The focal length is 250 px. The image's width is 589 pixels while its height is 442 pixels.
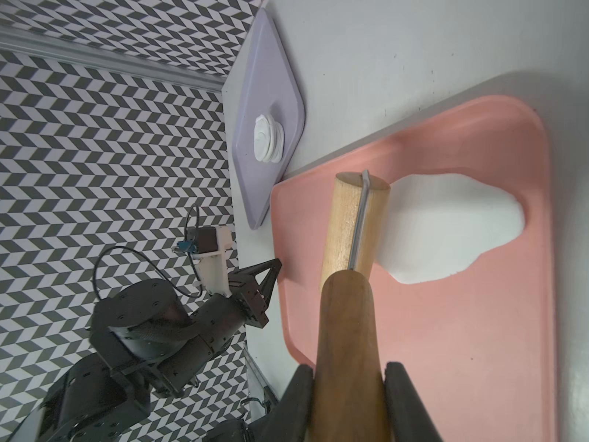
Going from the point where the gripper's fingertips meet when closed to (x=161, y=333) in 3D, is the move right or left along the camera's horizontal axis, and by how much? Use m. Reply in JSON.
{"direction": "left", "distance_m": 0.150}

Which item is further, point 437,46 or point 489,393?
point 437,46

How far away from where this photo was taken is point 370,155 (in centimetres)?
22.8

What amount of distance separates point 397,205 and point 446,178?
1.83 inches

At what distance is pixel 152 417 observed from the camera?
70.5cm

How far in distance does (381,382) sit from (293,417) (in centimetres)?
2.8

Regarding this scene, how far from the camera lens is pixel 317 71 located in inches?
12.21

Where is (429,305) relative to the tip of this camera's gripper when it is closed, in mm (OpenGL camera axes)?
(92, -9, -87)

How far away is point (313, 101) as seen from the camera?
0.32 m

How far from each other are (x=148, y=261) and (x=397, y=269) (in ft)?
2.20

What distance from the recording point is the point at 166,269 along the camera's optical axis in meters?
0.73

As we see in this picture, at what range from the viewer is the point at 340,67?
26.9 cm

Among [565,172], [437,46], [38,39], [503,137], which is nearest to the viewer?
[565,172]

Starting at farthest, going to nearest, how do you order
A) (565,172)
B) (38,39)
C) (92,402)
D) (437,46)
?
(38,39), (92,402), (437,46), (565,172)

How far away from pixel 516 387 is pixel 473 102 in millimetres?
168

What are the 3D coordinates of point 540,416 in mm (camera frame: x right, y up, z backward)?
(143, -106, -119)

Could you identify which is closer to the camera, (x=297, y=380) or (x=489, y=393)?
(x=297, y=380)

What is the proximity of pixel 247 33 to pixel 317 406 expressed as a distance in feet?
2.07

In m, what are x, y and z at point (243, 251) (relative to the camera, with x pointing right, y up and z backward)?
(-0.125, -0.075, -0.670)

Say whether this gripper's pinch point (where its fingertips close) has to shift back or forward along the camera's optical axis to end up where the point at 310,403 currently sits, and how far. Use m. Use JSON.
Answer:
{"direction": "back", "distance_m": 0.025}

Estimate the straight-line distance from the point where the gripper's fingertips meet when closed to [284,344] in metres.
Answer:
0.42

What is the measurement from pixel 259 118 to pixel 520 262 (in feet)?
1.27

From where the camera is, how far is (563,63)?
10.8 cm

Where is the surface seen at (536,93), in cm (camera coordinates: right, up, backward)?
(13.2, 6.6, -11.8)

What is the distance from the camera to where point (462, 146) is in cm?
15.3

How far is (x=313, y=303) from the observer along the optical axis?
0.35m
